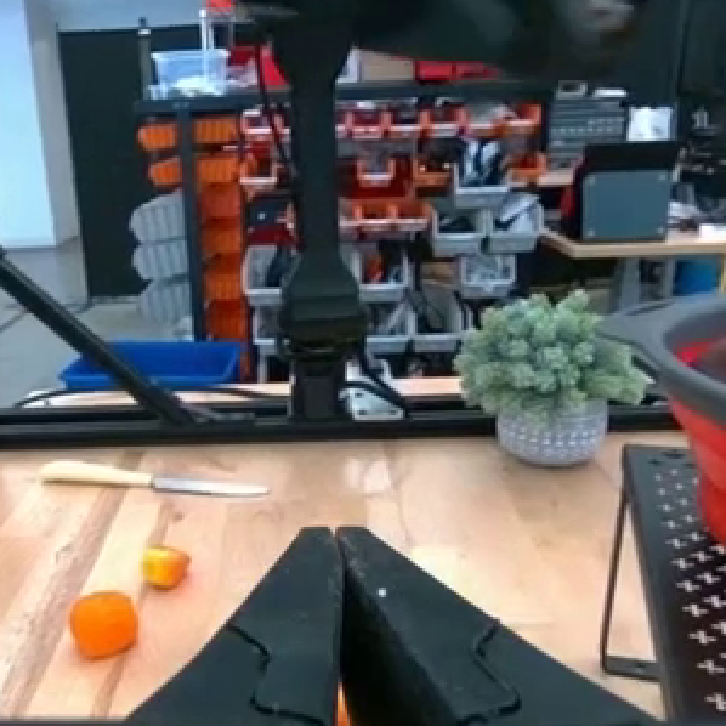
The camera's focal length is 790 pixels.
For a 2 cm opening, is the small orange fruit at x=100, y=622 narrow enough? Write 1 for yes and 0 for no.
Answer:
0
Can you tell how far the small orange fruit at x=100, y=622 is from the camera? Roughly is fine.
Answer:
48 cm
